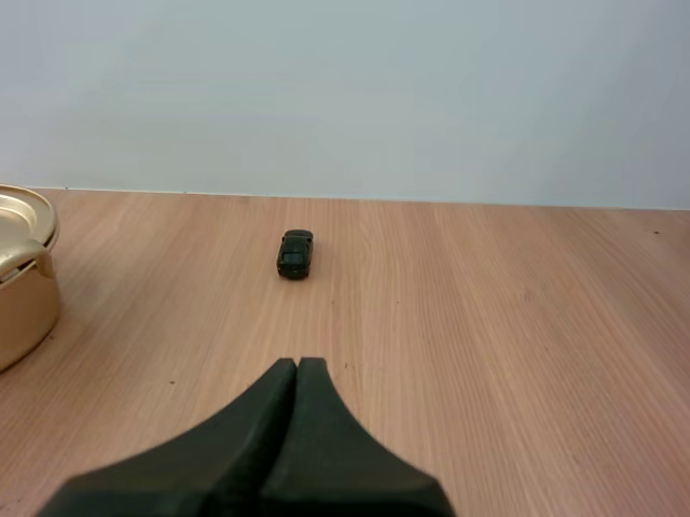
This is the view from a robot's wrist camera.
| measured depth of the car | 0.359 metres. |
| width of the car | 0.029 metres. |
